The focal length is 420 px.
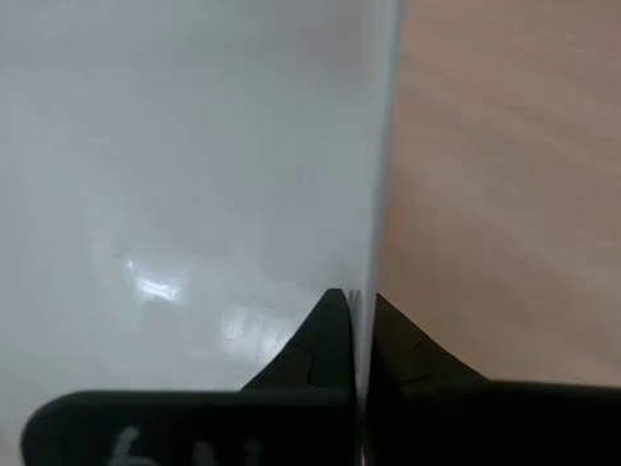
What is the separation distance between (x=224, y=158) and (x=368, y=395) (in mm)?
123

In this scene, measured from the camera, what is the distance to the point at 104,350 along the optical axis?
17.7 centimetres

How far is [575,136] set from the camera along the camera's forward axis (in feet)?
0.481

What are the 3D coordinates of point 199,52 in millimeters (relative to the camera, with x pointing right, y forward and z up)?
(-46, 174, 76)

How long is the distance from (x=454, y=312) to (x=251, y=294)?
3.04 inches

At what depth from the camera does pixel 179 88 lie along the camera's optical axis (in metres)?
0.175

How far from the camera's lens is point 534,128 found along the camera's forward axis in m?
0.149

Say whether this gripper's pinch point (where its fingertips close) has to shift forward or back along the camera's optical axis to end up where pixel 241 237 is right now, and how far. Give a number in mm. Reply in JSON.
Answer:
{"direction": "forward", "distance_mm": 62}

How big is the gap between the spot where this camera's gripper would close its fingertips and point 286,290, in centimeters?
5.9

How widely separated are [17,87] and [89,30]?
0.141ft

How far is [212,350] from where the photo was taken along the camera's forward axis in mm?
168

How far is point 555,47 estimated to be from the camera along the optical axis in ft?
0.491

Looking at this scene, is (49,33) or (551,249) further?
(49,33)

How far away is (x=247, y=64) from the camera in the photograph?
17.1 cm

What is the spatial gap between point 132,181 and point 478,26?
15.0 cm

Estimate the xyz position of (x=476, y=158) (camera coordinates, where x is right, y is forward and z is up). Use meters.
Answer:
(0.059, 0.152, 0.027)

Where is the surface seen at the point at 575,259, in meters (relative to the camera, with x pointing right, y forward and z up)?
(0.089, 0.144, -0.009)

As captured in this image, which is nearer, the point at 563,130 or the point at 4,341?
the point at 563,130

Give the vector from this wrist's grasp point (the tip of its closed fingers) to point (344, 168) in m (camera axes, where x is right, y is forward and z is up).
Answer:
(0.006, 0.056, 0.044)

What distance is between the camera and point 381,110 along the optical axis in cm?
16.3

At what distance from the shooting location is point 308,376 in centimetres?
6.2

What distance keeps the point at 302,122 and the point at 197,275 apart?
0.076 m

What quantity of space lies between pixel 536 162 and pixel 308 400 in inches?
5.65

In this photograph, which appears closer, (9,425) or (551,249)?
(551,249)

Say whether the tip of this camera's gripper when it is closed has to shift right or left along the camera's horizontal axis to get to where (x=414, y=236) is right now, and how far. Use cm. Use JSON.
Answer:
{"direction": "right", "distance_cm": 3.1}
